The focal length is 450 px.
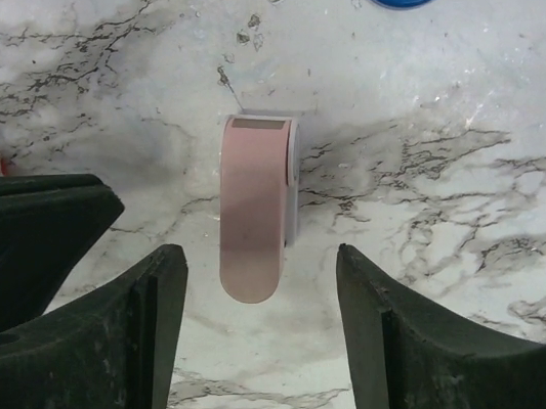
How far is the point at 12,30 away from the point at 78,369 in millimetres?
159

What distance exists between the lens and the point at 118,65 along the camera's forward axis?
0.573 ft

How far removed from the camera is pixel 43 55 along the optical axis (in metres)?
0.18

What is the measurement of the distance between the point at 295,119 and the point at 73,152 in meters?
0.10

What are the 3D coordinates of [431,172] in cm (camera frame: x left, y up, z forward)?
(-6.3, 1.3, 17.6)

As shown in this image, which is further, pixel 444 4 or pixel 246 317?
pixel 246 317

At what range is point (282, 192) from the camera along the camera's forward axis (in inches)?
5.86

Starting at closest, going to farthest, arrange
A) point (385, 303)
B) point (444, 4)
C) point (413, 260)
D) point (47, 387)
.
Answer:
point (47, 387) → point (385, 303) → point (444, 4) → point (413, 260)

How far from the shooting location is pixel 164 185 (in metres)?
0.20

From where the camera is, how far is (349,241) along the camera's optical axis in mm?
195

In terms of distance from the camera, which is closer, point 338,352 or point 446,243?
point 446,243

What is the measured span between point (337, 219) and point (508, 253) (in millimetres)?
74

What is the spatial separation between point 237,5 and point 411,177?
94 millimetres

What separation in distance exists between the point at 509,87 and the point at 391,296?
0.350 ft

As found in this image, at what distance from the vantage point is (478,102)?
6.40 inches

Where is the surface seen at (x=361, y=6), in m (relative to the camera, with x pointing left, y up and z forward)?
(-0.031, 0.069, 0.154)

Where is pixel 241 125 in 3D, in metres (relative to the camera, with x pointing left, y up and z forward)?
(0.011, 0.027, 0.153)

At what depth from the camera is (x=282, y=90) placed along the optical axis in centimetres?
17.0

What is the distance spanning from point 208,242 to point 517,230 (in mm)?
133

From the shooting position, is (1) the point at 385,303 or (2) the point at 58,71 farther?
(2) the point at 58,71

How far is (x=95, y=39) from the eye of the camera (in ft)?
0.56

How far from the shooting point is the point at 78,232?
0.15 meters

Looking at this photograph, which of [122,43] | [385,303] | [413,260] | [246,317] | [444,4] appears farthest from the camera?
[246,317]
